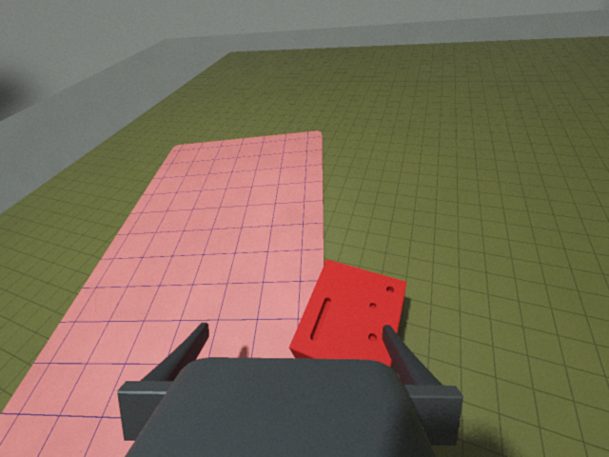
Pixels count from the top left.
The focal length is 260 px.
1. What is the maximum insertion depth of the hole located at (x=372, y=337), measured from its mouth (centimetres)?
approximately 0.6 centimeters
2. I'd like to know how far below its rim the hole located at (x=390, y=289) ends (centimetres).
approximately 0.6 centimeters
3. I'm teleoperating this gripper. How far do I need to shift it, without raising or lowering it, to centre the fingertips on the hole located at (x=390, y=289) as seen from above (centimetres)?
approximately 6.9 centimeters
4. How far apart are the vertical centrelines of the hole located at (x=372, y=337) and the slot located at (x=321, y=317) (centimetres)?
approximately 3.4 centimeters
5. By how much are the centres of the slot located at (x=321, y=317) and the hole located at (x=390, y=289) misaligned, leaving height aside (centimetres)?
approximately 5.1 centimeters
